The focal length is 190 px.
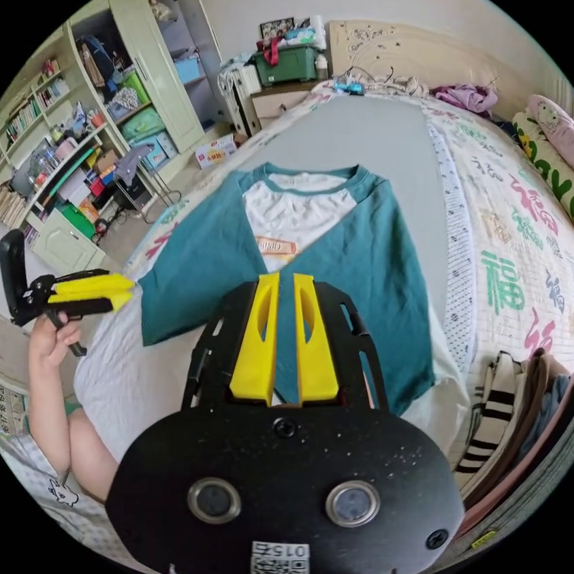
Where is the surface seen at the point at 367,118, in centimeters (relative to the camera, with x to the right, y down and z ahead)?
(28.2, -58.3, 47.3)

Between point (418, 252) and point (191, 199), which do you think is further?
point (191, 199)

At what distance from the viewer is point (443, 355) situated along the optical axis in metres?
0.15

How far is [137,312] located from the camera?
26.6 cm

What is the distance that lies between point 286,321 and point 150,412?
22.9cm

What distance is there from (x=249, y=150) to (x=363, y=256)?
53.8cm

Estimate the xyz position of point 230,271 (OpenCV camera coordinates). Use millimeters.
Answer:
(-77, -21, 254)

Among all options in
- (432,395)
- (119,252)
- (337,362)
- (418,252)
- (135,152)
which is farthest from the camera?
(119,252)

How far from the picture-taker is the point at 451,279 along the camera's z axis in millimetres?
200

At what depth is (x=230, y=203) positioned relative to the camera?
13.07 inches

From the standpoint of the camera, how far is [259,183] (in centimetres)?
34.4

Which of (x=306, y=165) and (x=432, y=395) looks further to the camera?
(x=306, y=165)

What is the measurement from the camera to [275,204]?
311 millimetres

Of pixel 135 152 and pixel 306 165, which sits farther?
pixel 135 152

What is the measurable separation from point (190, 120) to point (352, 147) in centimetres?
218.2

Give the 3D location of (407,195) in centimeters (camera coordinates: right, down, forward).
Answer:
(21.3, -15.8, 27.3)

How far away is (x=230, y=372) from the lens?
0.07 m

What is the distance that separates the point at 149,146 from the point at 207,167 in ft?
2.11

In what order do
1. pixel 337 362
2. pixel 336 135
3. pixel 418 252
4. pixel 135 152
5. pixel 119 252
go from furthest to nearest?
pixel 119 252
pixel 135 152
pixel 336 135
pixel 418 252
pixel 337 362

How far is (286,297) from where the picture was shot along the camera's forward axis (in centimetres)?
22.8

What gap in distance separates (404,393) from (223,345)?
17.8 cm

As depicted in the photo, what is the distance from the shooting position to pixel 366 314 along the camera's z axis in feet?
0.65

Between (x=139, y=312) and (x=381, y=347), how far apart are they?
35.8 cm
